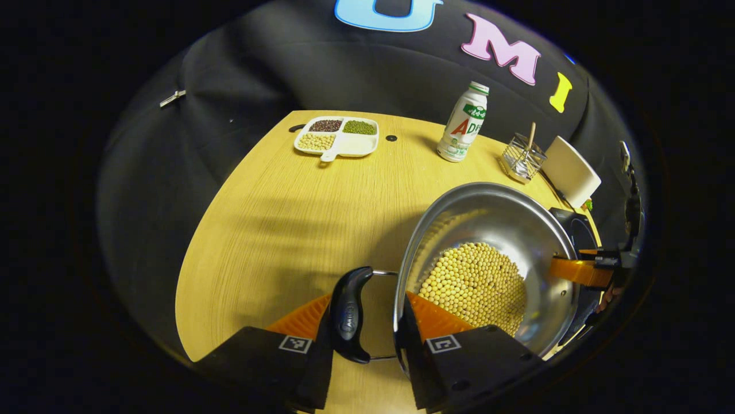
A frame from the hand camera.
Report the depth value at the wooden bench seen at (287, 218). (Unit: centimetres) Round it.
Approx. 22 cm.
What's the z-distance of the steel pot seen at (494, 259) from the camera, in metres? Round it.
Approx. 0.20 m.
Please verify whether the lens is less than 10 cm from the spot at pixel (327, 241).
No.
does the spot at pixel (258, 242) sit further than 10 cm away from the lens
Yes.
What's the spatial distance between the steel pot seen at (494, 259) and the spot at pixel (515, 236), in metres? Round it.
Approx. 0.05 m.
